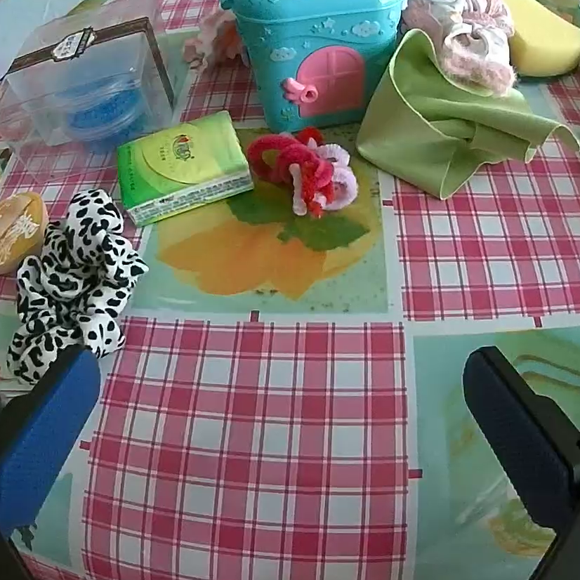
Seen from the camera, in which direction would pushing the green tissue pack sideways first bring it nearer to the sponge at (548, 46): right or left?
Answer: right
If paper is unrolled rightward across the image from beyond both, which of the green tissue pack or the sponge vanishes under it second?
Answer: the sponge
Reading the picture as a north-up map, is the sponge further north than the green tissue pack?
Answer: yes
